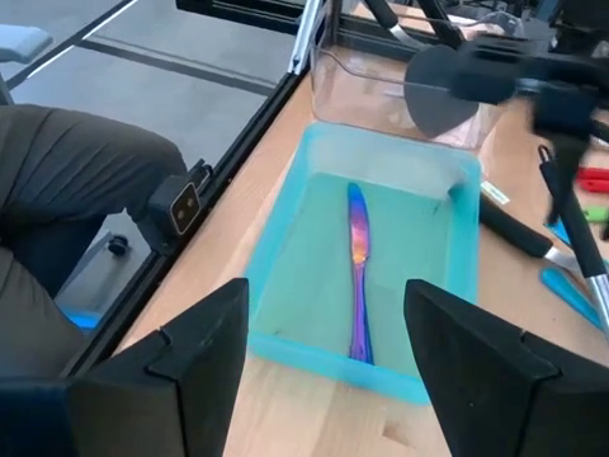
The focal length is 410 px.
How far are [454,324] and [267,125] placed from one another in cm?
51.4

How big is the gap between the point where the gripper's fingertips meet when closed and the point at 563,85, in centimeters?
18.4

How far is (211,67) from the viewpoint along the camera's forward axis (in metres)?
2.078

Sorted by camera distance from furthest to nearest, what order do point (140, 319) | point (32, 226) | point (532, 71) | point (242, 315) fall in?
point (32, 226) > point (140, 319) > point (532, 71) > point (242, 315)

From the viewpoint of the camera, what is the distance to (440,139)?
540 millimetres

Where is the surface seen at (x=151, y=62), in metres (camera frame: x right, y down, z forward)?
(-0.791, -0.855, 2.090)

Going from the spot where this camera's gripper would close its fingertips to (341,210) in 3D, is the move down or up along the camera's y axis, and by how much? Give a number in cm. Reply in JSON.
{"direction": "up", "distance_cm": 3.9}

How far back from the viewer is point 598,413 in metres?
0.049

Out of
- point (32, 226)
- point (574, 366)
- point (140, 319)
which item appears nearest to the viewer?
point (574, 366)

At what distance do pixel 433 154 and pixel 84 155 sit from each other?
50.8 centimetres

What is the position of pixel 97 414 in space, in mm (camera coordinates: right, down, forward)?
(-20, 18, 38)

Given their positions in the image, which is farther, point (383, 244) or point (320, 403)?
point (383, 244)

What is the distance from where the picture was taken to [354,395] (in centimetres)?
34.8

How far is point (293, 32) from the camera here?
27.67 inches

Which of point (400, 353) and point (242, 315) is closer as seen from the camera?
point (242, 315)

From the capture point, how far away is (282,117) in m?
0.573

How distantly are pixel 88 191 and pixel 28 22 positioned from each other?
2410mm

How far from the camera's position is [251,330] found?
378mm

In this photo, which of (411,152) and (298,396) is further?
(411,152)

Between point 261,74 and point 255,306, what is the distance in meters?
1.866

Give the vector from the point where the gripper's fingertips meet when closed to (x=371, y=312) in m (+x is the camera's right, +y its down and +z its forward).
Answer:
(0.056, 0.062, 0.285)

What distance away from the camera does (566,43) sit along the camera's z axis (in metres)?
0.575

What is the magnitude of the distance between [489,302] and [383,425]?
0.162m

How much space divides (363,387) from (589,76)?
0.271 meters

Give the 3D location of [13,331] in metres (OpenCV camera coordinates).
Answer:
(-0.351, 0.124, 0.482)

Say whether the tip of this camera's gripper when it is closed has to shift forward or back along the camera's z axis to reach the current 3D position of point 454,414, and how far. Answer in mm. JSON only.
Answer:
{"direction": "back", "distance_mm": 28}

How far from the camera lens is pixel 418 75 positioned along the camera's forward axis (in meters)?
0.529
